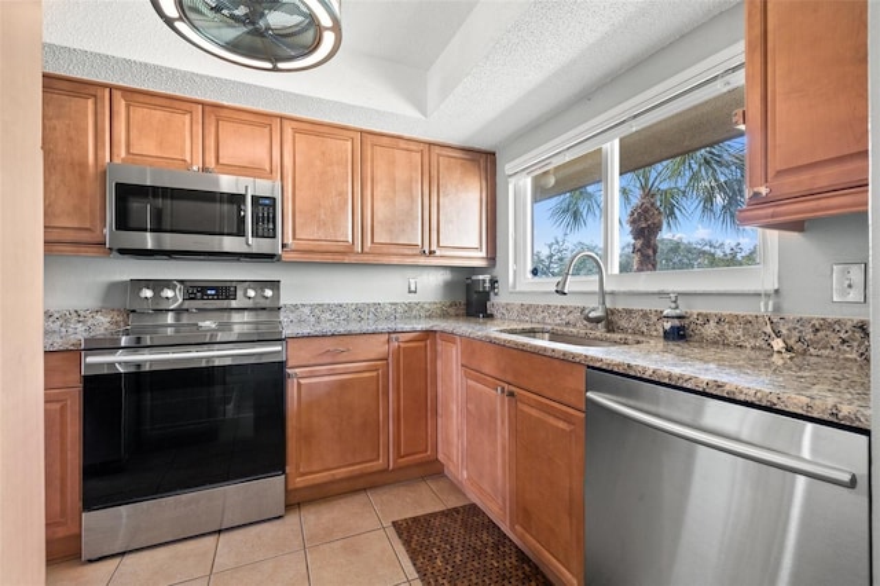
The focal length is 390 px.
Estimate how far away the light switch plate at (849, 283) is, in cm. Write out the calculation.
Endpoints: (849, 262), (849, 303)
True size ≈ 11.7 cm
Apparent size = 303 − 262 = 41 px
Depth = focal length × true size ÷ apparent size = 390 × 11.7 ÷ 41 = 111.3 cm
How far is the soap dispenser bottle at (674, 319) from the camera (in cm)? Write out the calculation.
Endpoints: (673, 292), (674, 341)
True size ≈ 19.0 cm
Apparent size = √((674 − 673)² + (341 − 292)²) = 49 px
Depth = focal length × true size ÷ apparent size = 390 × 19.0 ÷ 49 = 151.2 cm
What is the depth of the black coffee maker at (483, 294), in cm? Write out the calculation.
Endpoints: (481, 274), (481, 318)
True size ≈ 31.7 cm
Apparent size = 318 − 274 = 44 px
Depth = focal length × true size ÷ apparent size = 390 × 31.7 ÷ 44 = 281.0 cm
